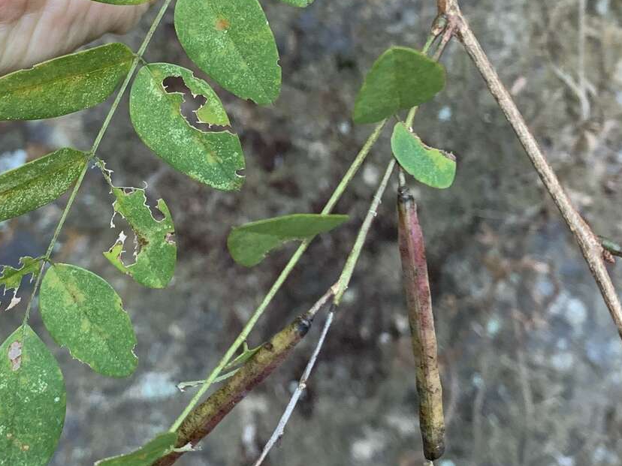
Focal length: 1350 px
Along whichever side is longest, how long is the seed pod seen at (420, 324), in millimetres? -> It comes to about 59 mm.
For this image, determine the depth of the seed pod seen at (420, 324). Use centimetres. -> Depth: 28.4 cm.
